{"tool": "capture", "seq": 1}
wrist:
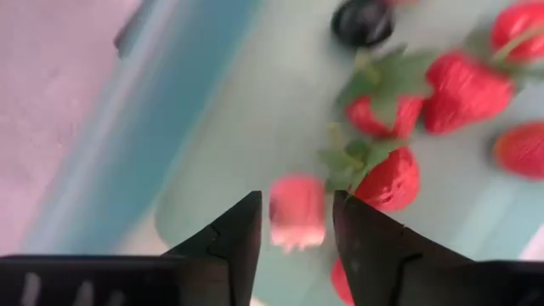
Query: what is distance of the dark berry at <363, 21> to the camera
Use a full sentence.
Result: The dark berry at <363, 21> appears at a camera distance of 11.7 centimeters.
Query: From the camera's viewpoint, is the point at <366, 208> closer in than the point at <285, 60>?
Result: yep
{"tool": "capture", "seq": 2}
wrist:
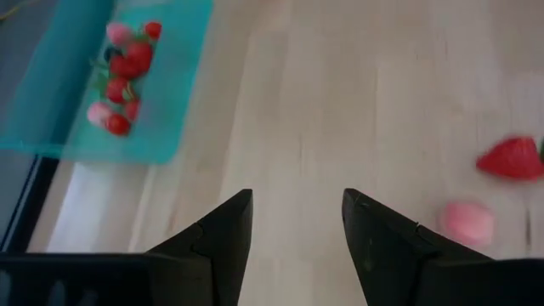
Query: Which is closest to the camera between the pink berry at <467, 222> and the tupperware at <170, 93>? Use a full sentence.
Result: In the comparison between the pink berry at <467, 222> and the tupperware at <170, 93>, the closer to the camera is the pink berry.
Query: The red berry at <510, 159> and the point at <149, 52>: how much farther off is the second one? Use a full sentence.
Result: With the red berry at <510, 159> set to zero depth, the point at <149, 52> sits at 15.6 centimeters.
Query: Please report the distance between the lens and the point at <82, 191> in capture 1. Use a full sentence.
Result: The camera is separated from the point at <82, 191> in capture 1 by 14.6 centimeters.
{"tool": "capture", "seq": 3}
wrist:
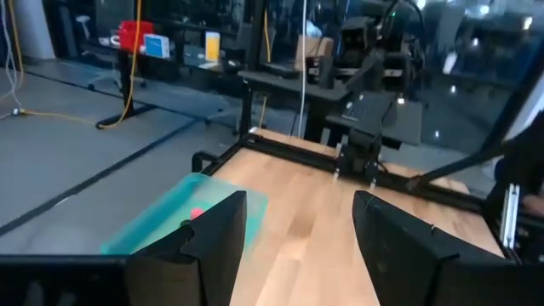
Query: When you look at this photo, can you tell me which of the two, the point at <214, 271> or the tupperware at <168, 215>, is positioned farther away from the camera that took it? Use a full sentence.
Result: Between the tupperware at <168, 215> and the point at <214, 271>, the one that lies farther from the camera is the tupperware at <168, 215>.
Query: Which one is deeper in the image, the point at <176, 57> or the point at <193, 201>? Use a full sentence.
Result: Given the point at <193, 201> and the point at <176, 57>, the farther one from the lens is the point at <176, 57>.
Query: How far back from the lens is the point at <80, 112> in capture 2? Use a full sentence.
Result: Along the camera's viewing axis, the point at <80, 112> in capture 2 is 36.2 centimeters out.
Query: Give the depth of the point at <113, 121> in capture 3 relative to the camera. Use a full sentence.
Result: The camera depth at the point at <113, 121> in capture 3 is 305.9 centimeters.
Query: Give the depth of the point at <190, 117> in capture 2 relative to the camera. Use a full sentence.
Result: As far as I can tell, the point at <190, 117> in capture 2 is 30.0 centimeters from the camera.
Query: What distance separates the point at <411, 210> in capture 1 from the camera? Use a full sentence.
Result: In camera coordinates, the point at <411, 210> in capture 1 has a depth of 13.8 centimeters.
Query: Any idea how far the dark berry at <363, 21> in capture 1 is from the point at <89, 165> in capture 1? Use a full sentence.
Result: The point at <89, 165> in capture 1 lies at a distance from the dark berry at <363, 21> in capture 1 of about 15.3 centimeters.
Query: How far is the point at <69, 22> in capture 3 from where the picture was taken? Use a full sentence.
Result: The point at <69, 22> in capture 3 lies at roughly 424.8 centimeters from the camera.
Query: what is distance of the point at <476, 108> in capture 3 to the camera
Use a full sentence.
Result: Relative to the camera, the point at <476, 108> in capture 3 sits at a depth of 311.1 centimeters.
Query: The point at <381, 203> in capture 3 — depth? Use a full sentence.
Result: The point at <381, 203> in capture 3 lies at roughly 9.0 centimeters from the camera.
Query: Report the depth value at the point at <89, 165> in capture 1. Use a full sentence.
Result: The point at <89, 165> in capture 1 sits 14.5 centimeters from the camera.
